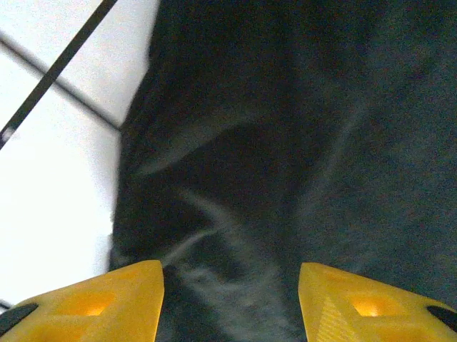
the black cloth at column 289, row 131 left/right of gripper = Right
the black cloth at column 289, row 131 camera distance = 13.4 cm
